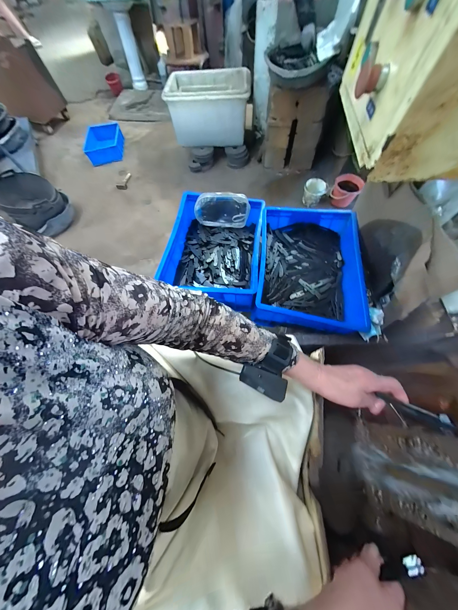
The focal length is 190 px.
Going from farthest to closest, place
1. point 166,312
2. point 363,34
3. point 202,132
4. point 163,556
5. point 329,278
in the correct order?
point 202,132 > point 329,278 > point 363,34 > point 163,556 > point 166,312

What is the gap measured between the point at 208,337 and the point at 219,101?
206.3 cm

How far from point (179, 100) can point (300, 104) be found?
95.7cm

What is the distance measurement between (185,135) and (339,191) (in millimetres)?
1649

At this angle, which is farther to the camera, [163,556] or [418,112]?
[163,556]

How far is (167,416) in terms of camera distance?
0.214 metres

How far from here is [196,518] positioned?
1.111ft

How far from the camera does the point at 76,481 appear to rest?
0.146m

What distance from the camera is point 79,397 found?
0.154m

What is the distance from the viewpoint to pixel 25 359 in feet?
0.422

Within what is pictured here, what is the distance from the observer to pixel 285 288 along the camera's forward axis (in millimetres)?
641

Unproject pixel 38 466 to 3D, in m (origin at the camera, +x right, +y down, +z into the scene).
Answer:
(-0.130, 0.110, 0.132)

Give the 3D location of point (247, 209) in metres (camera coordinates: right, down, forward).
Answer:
(0.068, -0.355, 0.717)

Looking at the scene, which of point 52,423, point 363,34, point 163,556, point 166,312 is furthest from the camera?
point 363,34

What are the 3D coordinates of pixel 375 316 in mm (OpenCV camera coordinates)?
(384, 30, 508)

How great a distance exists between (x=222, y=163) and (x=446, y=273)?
2145mm

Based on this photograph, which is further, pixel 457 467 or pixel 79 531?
pixel 457 467

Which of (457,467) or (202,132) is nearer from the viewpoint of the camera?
(457,467)

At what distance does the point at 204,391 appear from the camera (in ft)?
1.218

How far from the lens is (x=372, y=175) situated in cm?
31.8

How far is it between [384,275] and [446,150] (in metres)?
0.286

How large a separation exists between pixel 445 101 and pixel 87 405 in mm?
501

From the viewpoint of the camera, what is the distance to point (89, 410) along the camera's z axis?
6.23 inches
